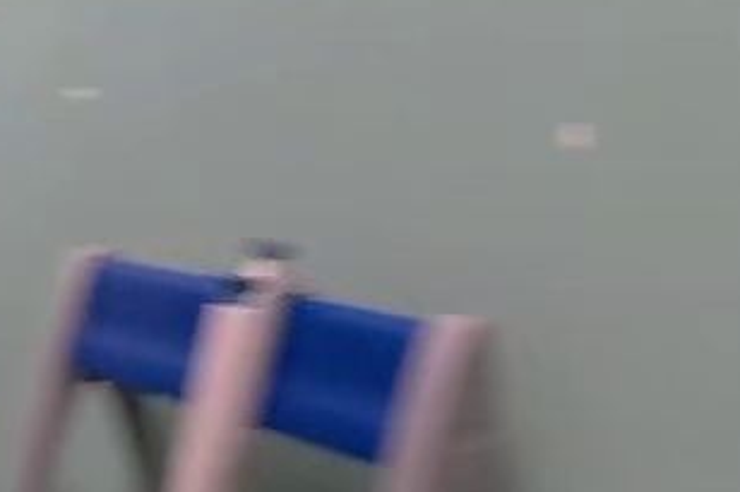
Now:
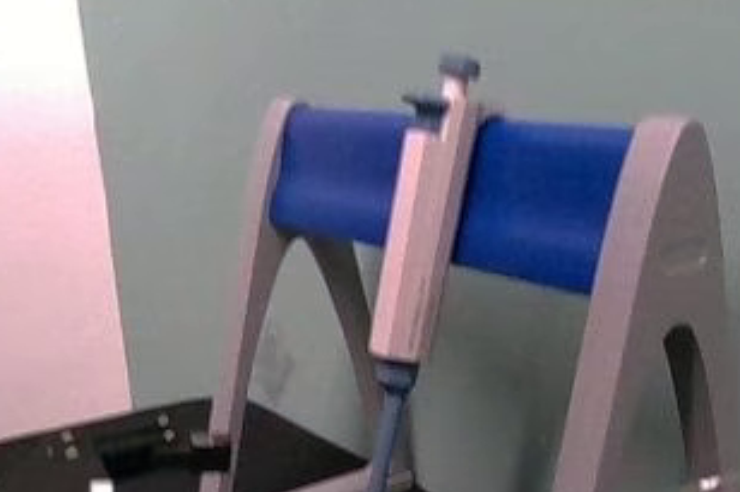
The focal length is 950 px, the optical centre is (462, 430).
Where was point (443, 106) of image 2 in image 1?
[263, 283]
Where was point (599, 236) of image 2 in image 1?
[398, 413]
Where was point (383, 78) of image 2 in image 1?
[188, 232]
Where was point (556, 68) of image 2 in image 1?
[357, 247]
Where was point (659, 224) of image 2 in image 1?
[453, 408]
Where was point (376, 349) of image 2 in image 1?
out of view
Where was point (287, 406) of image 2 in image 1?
out of view
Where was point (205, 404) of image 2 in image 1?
out of view
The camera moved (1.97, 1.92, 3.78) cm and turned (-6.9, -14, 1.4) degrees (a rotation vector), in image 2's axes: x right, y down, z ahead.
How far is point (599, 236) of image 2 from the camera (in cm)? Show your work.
Match in image 1: (398, 413)
Lens distortion: small
Corrected for the turn = (398, 413) rotated by (6.9, 14, -1.4) degrees = (631, 295)
Shift in y = 295 - 236 = 59 px
Pixels from centre = 295 - 430 = -135 px
Depth = (focal length × move down - pixels from centre × move ahead) / shift = (950 × 1.92 - (-135) × 3.78) / 59 = (1824 - (-510.3)) / 59 = 2334.3 / 59 = 39.6 cm
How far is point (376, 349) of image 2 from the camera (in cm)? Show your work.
Match in image 1: out of view, so can't triangulate
Depth by eye ≈ 43.8 cm
